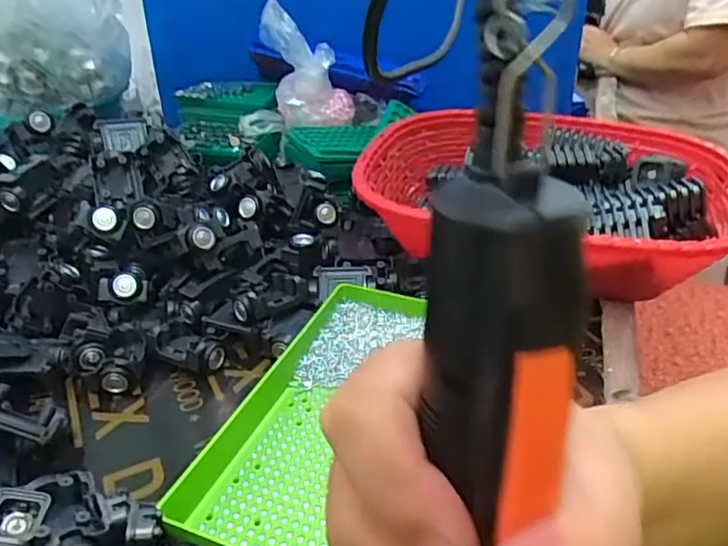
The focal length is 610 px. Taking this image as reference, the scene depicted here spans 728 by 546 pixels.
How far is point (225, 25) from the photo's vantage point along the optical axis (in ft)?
2.68

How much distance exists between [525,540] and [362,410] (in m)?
0.05

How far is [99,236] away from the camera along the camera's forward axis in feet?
1.71

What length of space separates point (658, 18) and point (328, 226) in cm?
77.4

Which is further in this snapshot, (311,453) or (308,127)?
(308,127)

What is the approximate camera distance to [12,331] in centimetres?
49.4

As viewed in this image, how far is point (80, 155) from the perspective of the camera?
602 mm

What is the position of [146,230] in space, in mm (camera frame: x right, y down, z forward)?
(-188, -37, 529)

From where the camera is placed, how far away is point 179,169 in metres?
0.57

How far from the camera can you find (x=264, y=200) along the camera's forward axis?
22.72 inches

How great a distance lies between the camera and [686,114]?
1.07 meters

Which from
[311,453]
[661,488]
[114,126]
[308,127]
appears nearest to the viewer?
[661,488]

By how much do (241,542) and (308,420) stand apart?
98 millimetres

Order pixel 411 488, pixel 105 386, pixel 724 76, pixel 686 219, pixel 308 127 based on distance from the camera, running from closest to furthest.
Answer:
1. pixel 411 488
2. pixel 105 386
3. pixel 686 219
4. pixel 308 127
5. pixel 724 76

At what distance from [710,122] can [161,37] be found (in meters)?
0.95

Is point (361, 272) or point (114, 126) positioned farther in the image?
point (114, 126)

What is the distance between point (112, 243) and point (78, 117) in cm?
19.7

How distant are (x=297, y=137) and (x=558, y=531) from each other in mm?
633

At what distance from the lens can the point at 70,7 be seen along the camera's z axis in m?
0.71

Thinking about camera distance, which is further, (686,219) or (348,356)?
(686,219)

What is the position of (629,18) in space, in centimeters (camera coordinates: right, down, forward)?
(46.7, -44.8, 107.1)

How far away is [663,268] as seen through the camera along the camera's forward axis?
0.48 meters

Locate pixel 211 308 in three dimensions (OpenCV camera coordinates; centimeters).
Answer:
(-13.1, 3.0, 52.5)
